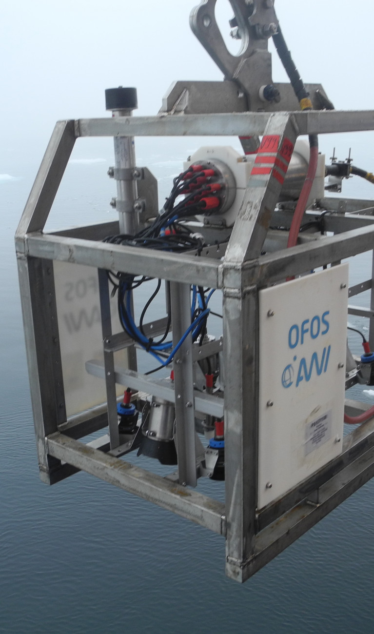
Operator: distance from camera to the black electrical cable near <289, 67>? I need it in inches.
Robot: I'd say 122.5 inches.
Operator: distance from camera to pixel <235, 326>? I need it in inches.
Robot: I'd say 99.7 inches.
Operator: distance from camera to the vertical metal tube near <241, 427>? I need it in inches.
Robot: I'd say 102.6 inches.
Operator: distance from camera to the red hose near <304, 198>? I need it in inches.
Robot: I'd say 113.0 inches.
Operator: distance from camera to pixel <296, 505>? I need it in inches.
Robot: I'd say 114.6 inches.
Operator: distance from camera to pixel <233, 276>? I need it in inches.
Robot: I'd say 98.7 inches.
